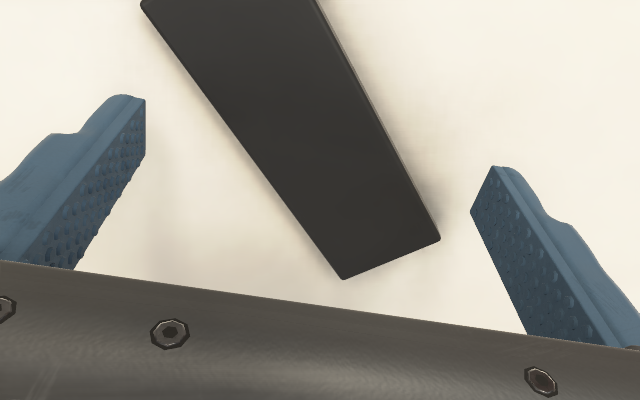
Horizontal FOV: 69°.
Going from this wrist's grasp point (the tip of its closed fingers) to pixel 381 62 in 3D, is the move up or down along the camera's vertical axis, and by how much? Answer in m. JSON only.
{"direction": "up", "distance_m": 0.037}

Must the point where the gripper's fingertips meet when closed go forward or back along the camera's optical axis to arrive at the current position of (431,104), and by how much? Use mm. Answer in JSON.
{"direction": "forward", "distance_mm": 27}

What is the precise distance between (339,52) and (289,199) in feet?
0.205

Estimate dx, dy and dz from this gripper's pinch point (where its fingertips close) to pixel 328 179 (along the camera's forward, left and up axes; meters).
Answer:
(0.032, -0.003, -0.005)

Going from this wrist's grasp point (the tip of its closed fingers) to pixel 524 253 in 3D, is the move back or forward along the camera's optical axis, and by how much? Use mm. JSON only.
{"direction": "back", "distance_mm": 26}

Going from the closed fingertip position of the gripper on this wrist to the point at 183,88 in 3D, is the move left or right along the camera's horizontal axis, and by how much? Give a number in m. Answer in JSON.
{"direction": "left", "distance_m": 0.052}

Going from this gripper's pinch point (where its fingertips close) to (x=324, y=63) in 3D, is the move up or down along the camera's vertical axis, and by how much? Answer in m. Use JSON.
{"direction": "up", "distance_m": 0.033}

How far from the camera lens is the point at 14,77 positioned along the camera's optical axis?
17.2 centimetres

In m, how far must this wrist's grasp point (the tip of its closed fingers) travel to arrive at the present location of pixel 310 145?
0.025

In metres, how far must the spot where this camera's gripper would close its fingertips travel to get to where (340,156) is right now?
0.027

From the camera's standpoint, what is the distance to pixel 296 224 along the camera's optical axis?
21.2 cm

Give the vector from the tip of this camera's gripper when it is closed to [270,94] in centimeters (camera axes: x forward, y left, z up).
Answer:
(1.2, 1.8, 2.4)

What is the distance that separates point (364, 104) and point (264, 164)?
0.147 ft

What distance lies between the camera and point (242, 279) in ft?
0.756

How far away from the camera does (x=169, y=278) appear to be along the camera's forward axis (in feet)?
0.753

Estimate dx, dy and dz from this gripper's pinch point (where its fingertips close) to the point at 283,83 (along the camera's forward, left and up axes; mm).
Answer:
(10, 13, 27)

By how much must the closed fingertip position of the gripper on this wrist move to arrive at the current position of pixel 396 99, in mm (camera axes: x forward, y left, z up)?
(26, -29, 25)

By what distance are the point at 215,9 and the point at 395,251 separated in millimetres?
121

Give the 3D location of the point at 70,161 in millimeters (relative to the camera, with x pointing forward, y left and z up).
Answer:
(104, 56, 9)

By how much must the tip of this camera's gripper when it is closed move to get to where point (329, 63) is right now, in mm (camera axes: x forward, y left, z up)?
(6, -3, 33)
